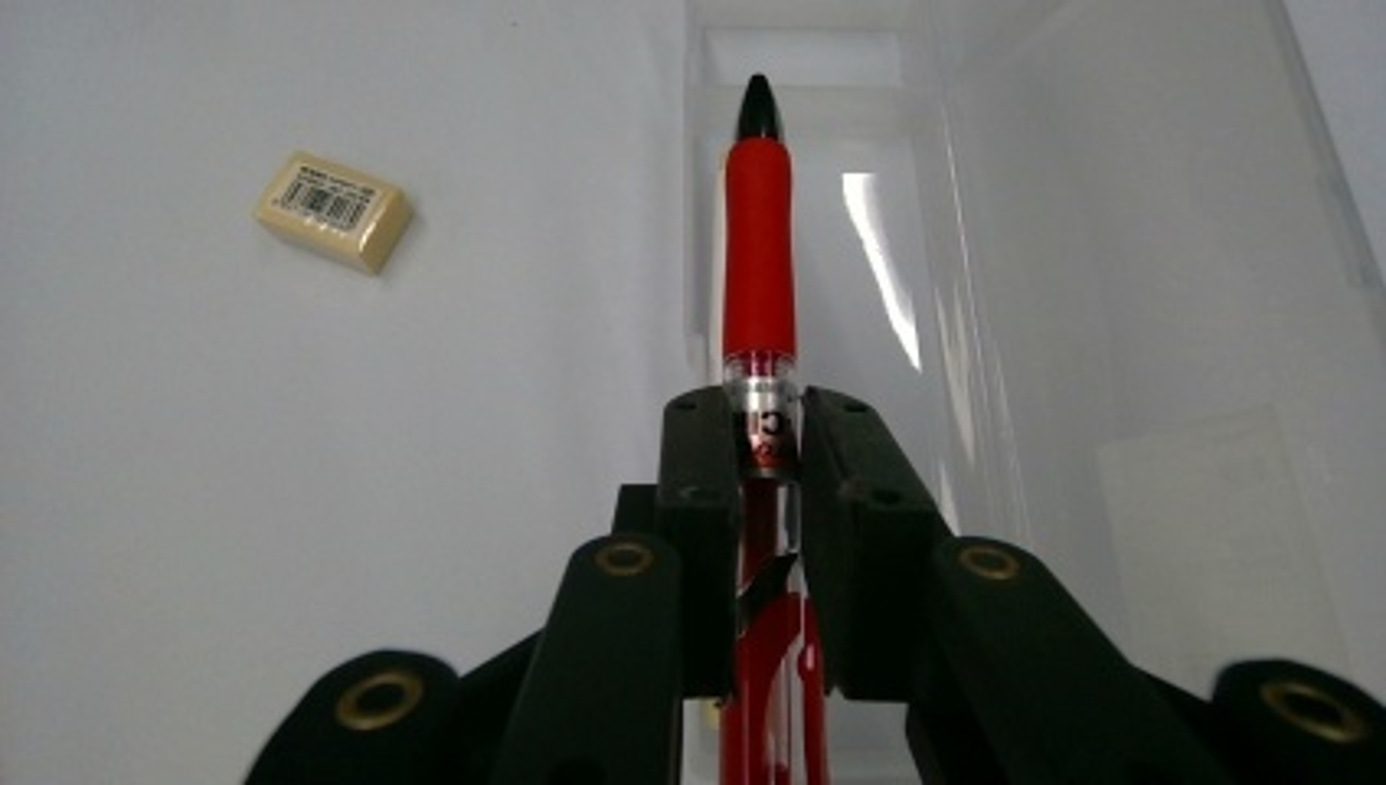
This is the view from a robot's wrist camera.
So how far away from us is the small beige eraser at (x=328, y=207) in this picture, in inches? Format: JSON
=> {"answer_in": 7.4}
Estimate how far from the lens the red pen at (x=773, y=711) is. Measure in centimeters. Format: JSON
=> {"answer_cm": 8.3}
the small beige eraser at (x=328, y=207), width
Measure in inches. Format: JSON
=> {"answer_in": 1.0}
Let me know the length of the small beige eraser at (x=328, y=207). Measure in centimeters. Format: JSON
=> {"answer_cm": 3.6}
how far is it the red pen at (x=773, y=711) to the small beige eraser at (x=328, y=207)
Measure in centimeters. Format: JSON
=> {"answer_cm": 17.1}
